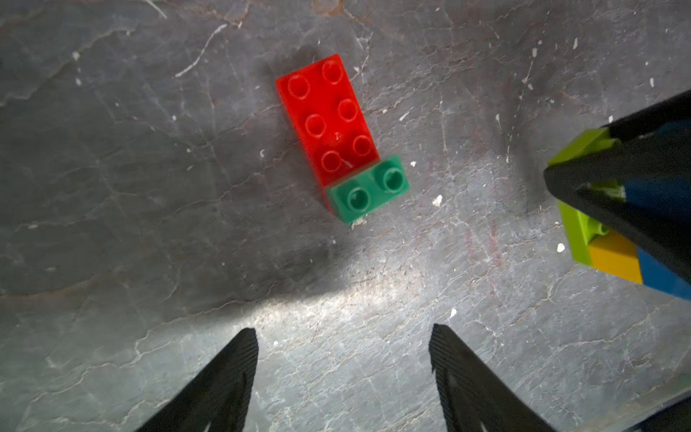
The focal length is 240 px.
**If a spotlight sweeping sideways lit the yellow brick @ (614, 260) first and then the dark-green brick @ (368, 188), which way was it moving, right or left?**
left

**A list of the two items meant to run from left to right was accidentally written right to left. Which item heads that mistaken list, the yellow brick @ (614, 260) or the red brick @ (327, 116)?**
the yellow brick

